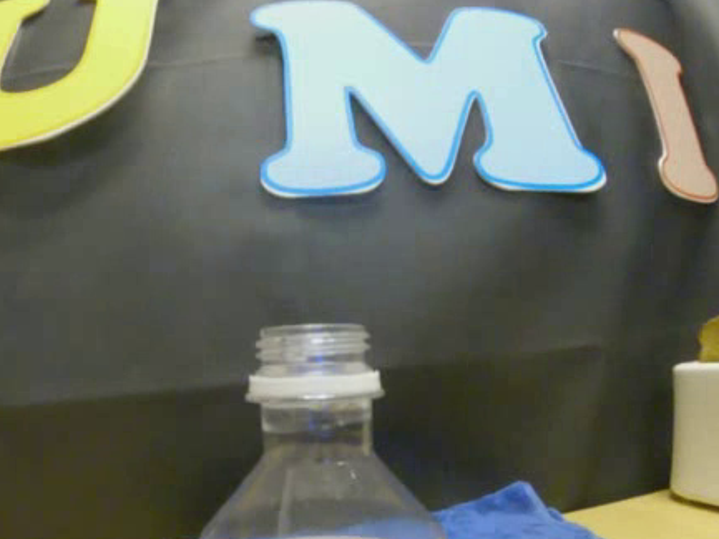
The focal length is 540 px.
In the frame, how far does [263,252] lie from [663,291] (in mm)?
465

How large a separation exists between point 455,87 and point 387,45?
0.093m

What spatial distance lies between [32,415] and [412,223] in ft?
1.368

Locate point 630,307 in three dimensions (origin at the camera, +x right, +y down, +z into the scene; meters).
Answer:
(0.310, 0.035, 0.553)

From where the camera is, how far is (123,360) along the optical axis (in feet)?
1.418

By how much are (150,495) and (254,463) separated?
0.344 ft

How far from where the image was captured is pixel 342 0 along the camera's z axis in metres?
0.570

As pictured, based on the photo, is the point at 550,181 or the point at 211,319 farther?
the point at 550,181

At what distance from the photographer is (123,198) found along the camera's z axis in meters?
0.466

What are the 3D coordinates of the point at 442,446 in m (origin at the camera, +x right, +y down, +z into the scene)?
(0.082, 0.189, 0.474)

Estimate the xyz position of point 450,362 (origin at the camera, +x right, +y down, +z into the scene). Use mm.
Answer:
(88, 98, 492)

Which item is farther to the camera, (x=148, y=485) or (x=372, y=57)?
(x=372, y=57)

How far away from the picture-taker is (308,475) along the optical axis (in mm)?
111

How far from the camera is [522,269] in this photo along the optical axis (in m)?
0.529

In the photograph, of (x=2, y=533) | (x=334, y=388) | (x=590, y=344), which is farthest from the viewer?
(x=590, y=344)

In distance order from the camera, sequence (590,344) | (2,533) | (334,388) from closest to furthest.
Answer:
(334,388) → (2,533) → (590,344)

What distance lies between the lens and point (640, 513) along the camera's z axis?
454 mm

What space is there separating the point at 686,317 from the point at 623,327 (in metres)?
0.116

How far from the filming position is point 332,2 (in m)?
0.566

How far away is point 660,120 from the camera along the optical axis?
63.8 cm

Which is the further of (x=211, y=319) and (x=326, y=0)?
(x=326, y=0)

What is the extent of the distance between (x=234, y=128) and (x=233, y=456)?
357 mm

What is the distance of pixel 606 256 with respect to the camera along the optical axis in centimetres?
55.9
